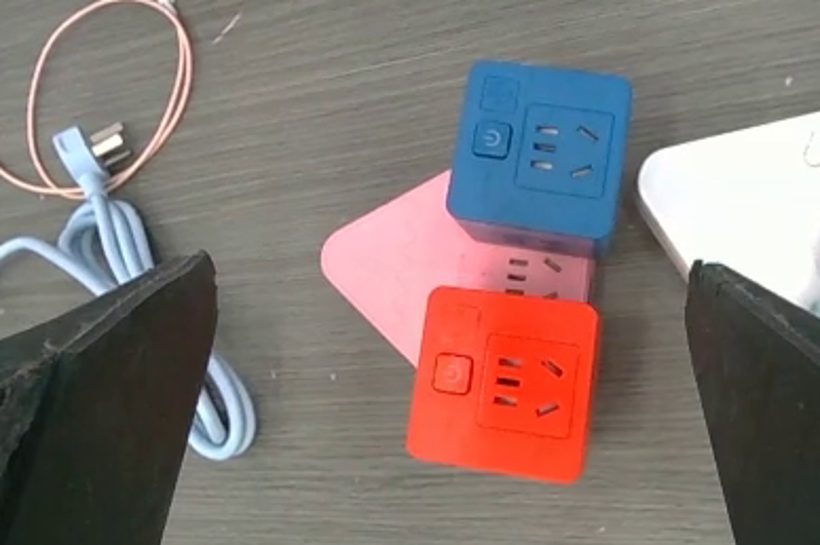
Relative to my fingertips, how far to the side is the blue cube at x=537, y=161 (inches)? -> right by 1.2 in
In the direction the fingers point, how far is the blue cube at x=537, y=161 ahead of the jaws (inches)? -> 4.4 in
